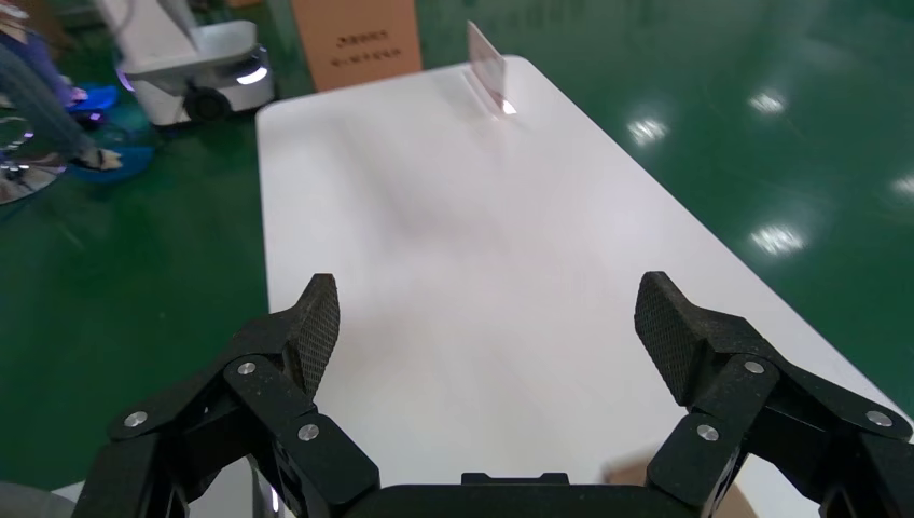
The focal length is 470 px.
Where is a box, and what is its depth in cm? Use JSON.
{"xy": [360, 32], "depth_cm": 148.3}
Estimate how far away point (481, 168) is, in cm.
73.8
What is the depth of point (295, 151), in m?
0.828
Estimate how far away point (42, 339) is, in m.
1.274
